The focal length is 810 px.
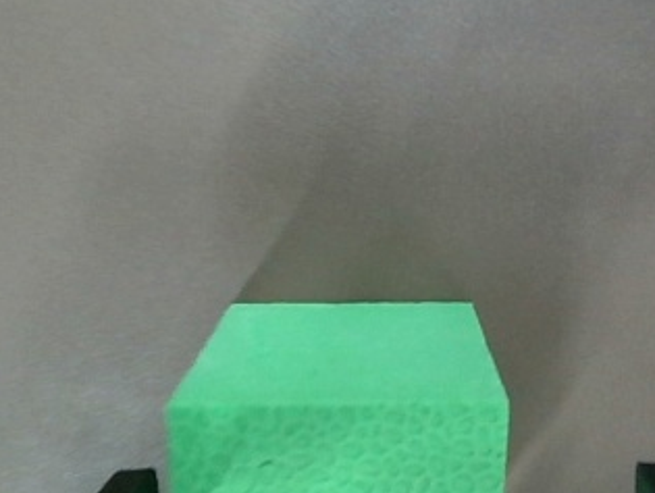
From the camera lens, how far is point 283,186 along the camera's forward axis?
19.8 cm

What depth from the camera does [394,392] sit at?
14.7 cm

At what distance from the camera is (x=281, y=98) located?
19.3 cm

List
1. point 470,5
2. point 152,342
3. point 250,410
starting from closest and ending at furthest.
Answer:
point 250,410 < point 470,5 < point 152,342

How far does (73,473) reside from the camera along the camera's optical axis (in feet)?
0.715

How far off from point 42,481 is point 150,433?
3.0 centimetres

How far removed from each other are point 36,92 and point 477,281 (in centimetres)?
11.4

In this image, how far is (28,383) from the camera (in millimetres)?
214

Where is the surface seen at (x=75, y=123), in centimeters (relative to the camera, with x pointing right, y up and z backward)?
(-5.8, 2.9, -19.8)

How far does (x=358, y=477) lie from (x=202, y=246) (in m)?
0.078

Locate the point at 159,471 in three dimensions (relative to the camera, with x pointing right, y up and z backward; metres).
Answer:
(-0.041, -0.056, -0.216)

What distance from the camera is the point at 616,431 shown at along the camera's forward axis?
0.205 meters

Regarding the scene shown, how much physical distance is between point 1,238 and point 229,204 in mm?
55

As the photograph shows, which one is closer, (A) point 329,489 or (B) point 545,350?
(A) point 329,489

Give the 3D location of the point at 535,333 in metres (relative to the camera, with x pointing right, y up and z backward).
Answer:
(0.053, -0.022, -0.201)

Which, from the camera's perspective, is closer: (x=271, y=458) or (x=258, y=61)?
(x=271, y=458)

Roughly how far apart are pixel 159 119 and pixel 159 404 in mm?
71

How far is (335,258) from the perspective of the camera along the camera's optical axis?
0.659 ft

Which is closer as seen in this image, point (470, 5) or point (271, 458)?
point (271, 458)

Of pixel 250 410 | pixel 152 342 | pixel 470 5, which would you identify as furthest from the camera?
pixel 152 342

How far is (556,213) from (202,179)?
0.283ft

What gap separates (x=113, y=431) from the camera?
8.46 inches

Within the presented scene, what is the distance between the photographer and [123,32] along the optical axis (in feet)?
0.631
